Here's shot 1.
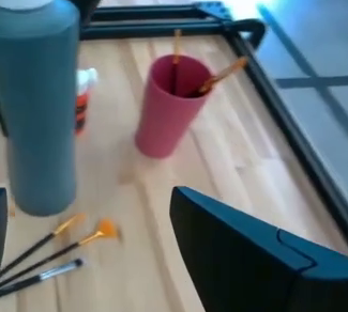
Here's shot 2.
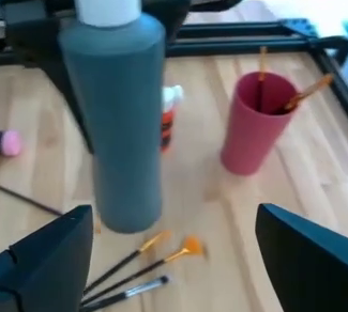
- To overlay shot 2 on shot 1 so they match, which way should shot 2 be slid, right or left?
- left
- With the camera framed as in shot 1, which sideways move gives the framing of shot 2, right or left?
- left
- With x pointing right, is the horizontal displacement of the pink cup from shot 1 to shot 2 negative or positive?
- positive
